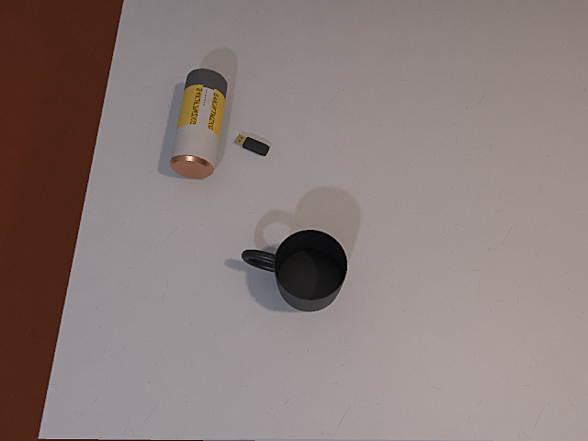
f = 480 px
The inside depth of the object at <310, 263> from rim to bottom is 58 mm.
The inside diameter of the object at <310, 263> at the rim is 74 mm.
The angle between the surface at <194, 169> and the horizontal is 90 deg.
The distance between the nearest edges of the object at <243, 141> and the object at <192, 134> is 21 mm.
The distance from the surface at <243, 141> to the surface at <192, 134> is 74 mm.
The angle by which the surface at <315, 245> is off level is 88 deg.
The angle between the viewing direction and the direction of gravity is 23 deg.
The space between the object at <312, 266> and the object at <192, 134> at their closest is 115 mm.
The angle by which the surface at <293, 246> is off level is 88 deg.
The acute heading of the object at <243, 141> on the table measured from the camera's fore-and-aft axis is 63 deg.
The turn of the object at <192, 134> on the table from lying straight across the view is 86 deg.
